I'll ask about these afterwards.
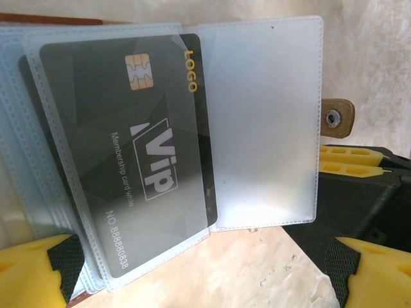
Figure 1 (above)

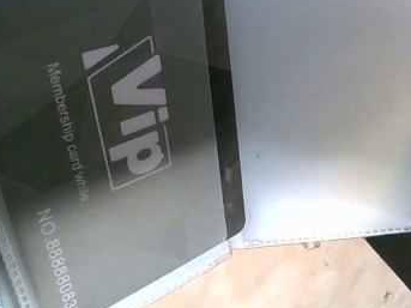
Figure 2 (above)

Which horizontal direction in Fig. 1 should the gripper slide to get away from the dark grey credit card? right
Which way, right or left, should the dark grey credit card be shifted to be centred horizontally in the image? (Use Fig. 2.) right
